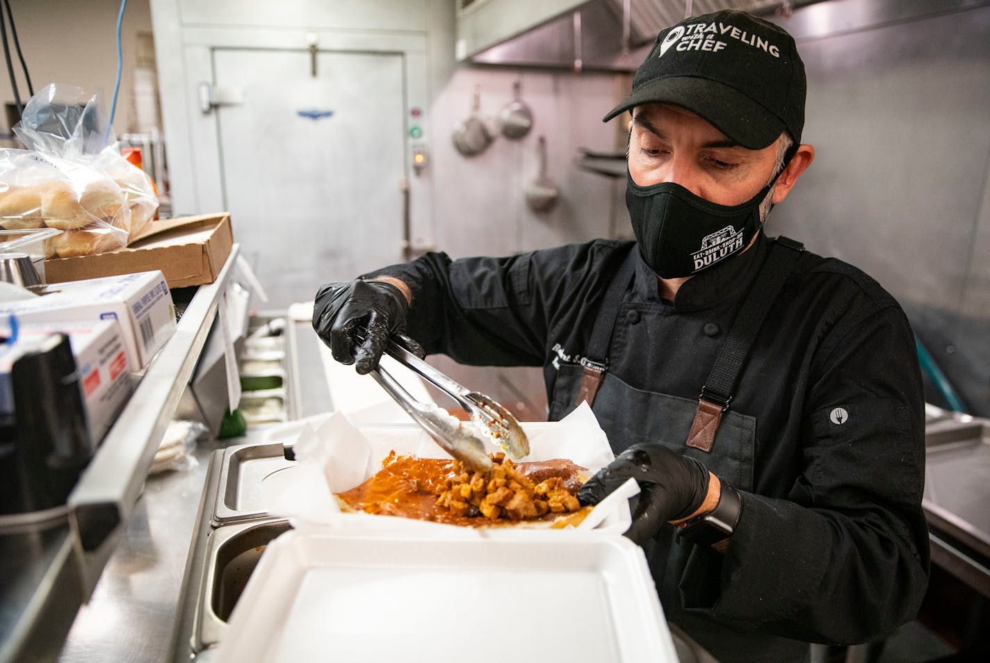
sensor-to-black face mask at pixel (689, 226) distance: 75.7 centimetres
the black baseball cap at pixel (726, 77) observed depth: 71.1 centimetres
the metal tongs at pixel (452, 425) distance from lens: 61.7 centimetres
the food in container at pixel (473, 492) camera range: 60.6 centimetres
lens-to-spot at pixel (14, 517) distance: 40.2 centimetres
